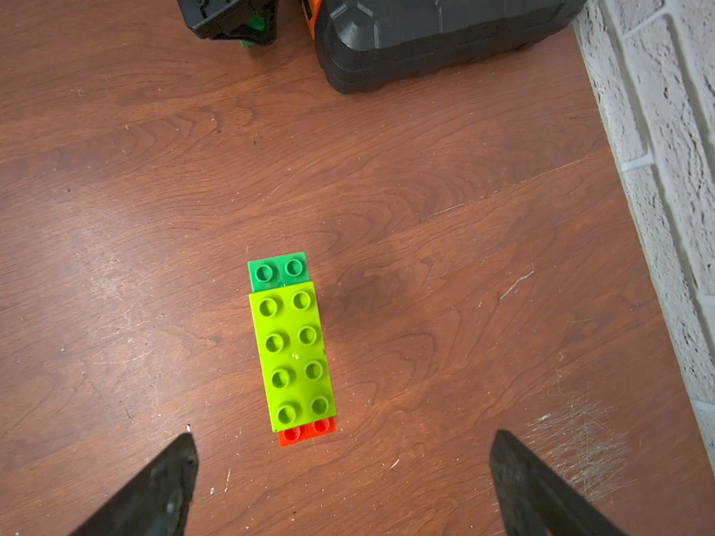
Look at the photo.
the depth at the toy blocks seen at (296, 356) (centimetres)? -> 15.1 cm
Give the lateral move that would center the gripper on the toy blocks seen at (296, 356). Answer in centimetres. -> 2.5 cm left
